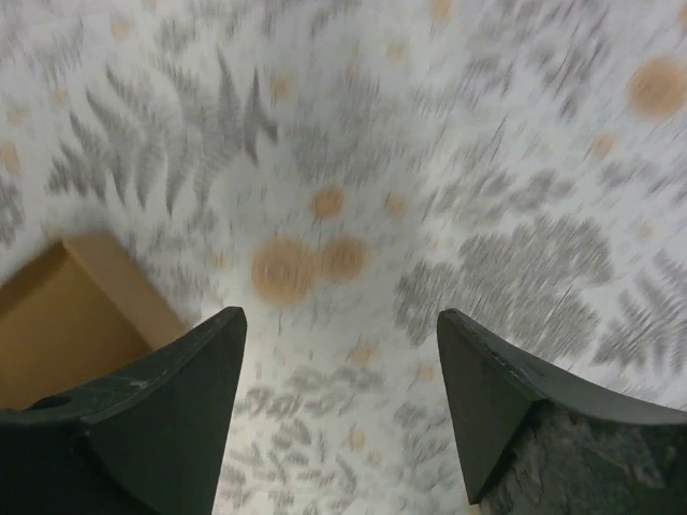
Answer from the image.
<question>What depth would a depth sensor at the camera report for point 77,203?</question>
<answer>About 12.0 inches from the camera.</answer>
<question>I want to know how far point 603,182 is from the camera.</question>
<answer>Estimated at 12.4 inches.</answer>
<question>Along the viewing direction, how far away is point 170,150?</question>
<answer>Depth: 12.0 inches.</answer>
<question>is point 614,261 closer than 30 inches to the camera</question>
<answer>yep</answer>
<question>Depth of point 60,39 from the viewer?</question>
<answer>Its depth is about 11.7 inches.</answer>
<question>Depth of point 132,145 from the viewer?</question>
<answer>Roughly 11.9 inches from the viewpoint.</answer>
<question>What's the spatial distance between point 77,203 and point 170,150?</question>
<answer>~2.8 inches</answer>
